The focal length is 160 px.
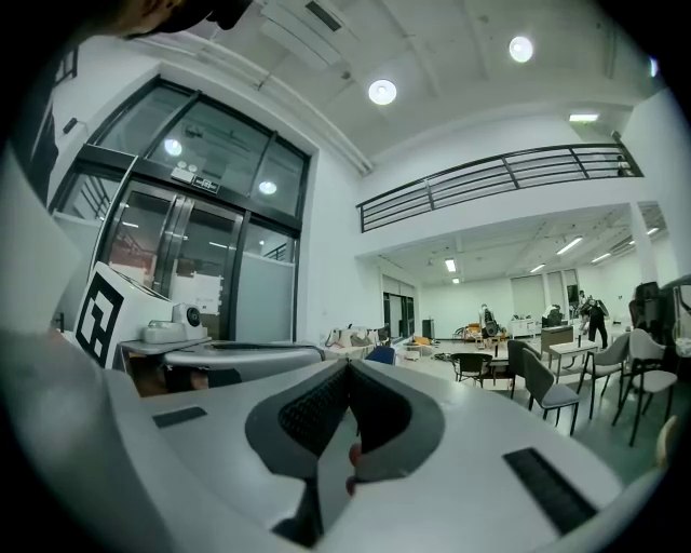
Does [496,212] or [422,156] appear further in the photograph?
[422,156]

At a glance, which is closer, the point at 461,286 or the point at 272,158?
the point at 272,158

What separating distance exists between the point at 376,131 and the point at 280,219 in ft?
10.505

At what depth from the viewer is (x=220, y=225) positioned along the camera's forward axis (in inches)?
73.95

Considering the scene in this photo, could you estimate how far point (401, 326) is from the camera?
6070 millimetres

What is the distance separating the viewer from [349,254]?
11.804 ft

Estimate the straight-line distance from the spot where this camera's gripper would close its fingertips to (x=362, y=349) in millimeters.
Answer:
2461

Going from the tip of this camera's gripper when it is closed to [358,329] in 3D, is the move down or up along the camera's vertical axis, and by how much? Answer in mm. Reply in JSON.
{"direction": "down", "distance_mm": 828}

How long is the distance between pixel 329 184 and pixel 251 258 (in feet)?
7.562

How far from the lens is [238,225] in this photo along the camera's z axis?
2075 mm

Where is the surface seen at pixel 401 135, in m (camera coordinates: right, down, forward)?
(1.287, -3.427, 3.181)

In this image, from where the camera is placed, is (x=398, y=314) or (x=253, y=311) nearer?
(x=253, y=311)

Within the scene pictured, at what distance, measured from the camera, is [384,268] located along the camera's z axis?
4.896 meters

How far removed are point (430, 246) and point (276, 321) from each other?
371.9cm

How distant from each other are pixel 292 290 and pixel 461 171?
4059 millimetres

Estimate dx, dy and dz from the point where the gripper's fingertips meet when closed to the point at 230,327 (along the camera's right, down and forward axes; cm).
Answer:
(-159.4, 66.1, 177.5)

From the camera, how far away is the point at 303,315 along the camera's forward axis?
8.511 ft

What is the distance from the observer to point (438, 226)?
8.613ft

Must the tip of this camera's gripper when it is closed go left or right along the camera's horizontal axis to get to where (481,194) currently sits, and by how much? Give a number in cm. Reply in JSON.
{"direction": "right", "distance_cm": 246.3}

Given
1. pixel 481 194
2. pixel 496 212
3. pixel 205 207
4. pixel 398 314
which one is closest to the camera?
pixel 205 207

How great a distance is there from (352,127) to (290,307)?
429.3 cm

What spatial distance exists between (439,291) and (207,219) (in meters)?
8.016

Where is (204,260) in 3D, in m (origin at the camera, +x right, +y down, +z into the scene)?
(-1.858, -0.186, 1.705)

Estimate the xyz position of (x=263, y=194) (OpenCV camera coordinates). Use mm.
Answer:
(-1478, -1406, 2508)

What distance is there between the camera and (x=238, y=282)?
2027mm

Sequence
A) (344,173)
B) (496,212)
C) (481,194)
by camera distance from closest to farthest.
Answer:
(496,212) → (481,194) → (344,173)

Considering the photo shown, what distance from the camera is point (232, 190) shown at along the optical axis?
193.0 centimetres
